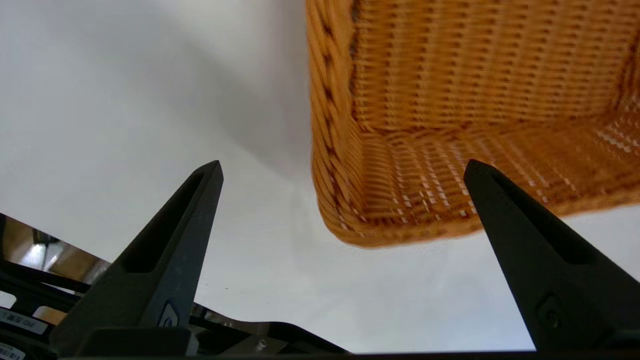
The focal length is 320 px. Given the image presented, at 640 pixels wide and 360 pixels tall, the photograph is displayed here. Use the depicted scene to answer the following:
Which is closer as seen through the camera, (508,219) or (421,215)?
(508,219)

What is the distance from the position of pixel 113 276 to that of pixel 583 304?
10.1cm

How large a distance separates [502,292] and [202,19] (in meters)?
0.38

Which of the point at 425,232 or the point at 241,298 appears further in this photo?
the point at 241,298

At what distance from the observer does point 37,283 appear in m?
0.26

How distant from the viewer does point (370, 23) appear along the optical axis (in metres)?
0.21

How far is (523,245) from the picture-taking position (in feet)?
0.29

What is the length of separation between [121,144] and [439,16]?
22.7 cm

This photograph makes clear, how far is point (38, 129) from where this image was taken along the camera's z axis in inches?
7.72

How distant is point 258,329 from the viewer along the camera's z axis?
12.39 inches

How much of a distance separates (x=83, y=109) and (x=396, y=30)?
204mm

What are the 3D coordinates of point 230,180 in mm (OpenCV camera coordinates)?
(-68, -3, 234)

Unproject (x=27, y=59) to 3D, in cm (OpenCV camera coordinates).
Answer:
(-16.8, -7.0, 18.1)

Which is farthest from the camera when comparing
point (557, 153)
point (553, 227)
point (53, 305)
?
point (53, 305)

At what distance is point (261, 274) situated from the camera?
0.28m

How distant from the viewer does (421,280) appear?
1.041ft

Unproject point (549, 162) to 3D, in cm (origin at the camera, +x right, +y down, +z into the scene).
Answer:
(16.0, -1.6, 22.8)

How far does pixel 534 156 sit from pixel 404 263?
0.462ft

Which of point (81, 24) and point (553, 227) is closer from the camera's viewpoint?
point (553, 227)

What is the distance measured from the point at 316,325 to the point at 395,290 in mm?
85

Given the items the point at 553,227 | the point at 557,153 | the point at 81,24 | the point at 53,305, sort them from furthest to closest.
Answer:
the point at 53,305
the point at 557,153
the point at 81,24
the point at 553,227

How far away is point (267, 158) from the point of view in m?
0.23

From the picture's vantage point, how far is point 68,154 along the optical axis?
0.673ft
